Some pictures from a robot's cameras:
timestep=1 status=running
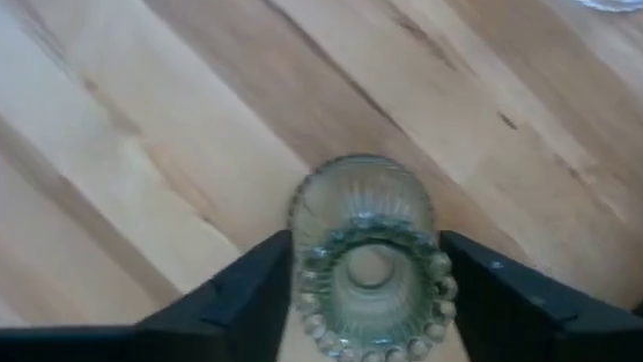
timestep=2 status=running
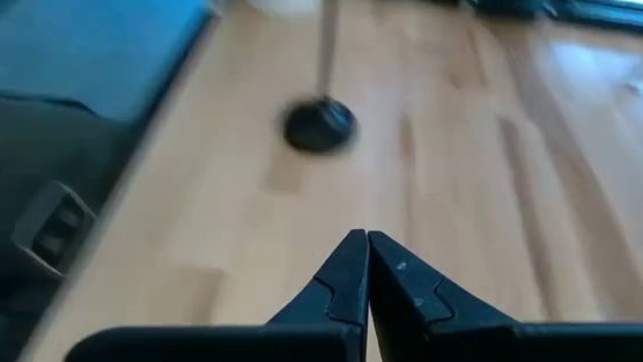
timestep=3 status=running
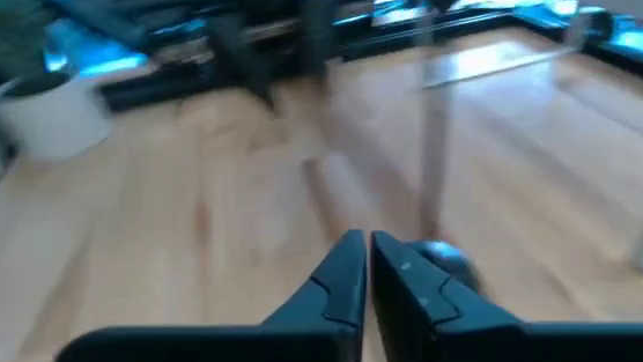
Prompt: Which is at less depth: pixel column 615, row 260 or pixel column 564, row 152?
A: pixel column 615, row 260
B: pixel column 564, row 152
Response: A

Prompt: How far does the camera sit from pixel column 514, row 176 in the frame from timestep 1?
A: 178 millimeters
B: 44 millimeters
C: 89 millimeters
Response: A

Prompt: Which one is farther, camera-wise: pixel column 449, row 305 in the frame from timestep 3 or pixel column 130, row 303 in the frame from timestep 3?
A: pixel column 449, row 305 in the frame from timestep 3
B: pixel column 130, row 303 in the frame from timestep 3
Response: B

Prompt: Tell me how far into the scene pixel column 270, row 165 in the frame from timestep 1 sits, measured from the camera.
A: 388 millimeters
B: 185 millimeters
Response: B

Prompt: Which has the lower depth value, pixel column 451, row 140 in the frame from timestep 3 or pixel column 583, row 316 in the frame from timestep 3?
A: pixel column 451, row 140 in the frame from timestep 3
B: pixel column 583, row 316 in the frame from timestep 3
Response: B

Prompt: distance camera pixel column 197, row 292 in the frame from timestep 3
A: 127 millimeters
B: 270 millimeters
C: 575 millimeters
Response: B

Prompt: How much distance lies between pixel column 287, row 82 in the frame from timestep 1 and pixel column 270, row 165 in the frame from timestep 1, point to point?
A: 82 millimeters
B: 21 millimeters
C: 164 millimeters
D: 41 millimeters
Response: D

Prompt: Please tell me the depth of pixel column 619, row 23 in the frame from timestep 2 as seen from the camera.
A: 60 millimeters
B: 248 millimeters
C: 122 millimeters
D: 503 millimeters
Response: D

